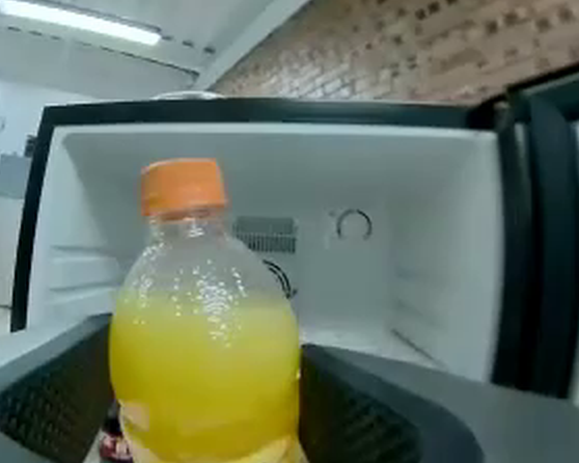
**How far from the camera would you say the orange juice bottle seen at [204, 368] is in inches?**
3.1

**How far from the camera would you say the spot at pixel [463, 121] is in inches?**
9.4

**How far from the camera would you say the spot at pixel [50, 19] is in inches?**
55.0

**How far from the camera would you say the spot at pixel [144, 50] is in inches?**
94.9

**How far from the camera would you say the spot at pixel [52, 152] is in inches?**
8.9

